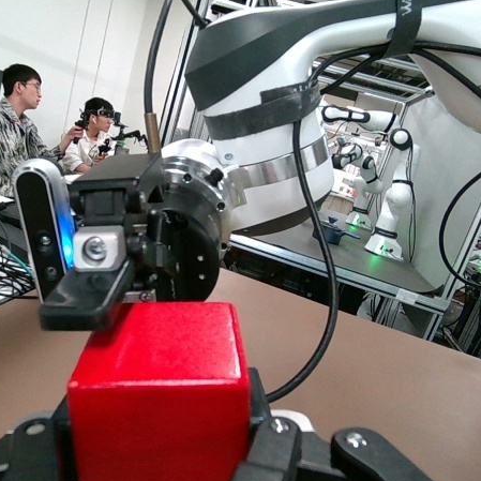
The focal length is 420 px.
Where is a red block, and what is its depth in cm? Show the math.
Location: (159, 394)
Endpoints: (68, 393), (249, 393)
Size in pixels = 249 - 68 = 181 px
Actual size ≈ 4.9 cm
Depth = focal length * actual size / size in pixels = 420 * 4.9 / 181 = 11.4 cm
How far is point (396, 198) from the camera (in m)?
2.108
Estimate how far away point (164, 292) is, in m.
0.228
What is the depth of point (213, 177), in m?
0.314
